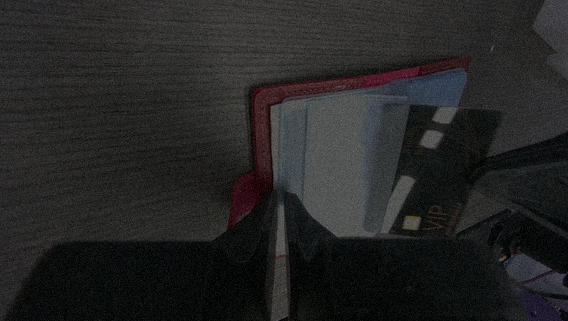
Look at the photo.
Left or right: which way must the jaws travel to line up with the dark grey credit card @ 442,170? Right
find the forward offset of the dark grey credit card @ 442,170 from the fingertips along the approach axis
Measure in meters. 0.012m
